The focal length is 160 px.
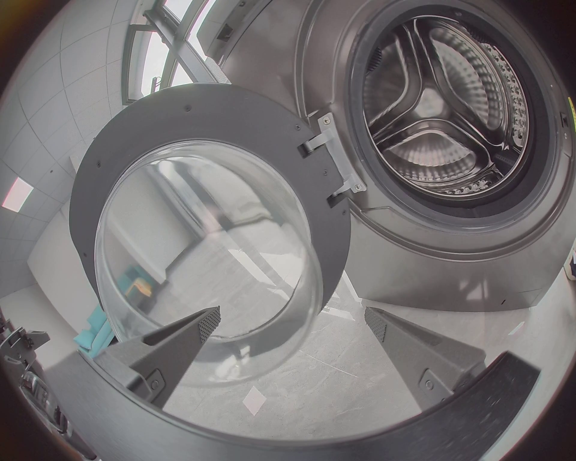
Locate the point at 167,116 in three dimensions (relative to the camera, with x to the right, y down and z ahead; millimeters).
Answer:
(-148, -140, 133)

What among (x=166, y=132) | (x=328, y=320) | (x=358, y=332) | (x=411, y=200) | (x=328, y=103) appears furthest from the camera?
(x=328, y=320)

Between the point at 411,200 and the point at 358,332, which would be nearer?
the point at 411,200

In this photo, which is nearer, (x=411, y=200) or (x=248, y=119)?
(x=248, y=119)

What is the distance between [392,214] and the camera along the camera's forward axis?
0.235 metres

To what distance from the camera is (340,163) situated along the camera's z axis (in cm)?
22.5

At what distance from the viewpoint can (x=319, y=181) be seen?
205mm

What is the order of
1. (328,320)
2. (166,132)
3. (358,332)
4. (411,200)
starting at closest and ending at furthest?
(166,132) → (411,200) → (358,332) → (328,320)

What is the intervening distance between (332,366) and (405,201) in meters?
0.481

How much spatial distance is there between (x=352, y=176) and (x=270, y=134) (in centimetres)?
13.7

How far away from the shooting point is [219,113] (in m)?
0.150

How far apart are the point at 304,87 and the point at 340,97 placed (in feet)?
0.176

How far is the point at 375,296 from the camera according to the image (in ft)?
1.389

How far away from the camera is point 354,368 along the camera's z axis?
1.083 ft

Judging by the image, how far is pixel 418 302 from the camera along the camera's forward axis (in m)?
0.328

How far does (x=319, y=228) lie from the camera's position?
0.746 feet

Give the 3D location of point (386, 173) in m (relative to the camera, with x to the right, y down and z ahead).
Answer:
(0.154, -0.090, 0.212)

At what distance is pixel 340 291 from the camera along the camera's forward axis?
0.578 metres

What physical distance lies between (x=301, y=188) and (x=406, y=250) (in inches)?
9.17

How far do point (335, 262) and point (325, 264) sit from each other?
0.018 meters

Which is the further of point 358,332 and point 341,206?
point 358,332

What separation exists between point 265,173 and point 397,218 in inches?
8.79

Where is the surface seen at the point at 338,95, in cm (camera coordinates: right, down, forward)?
(6.5, -17.7, 16.0)
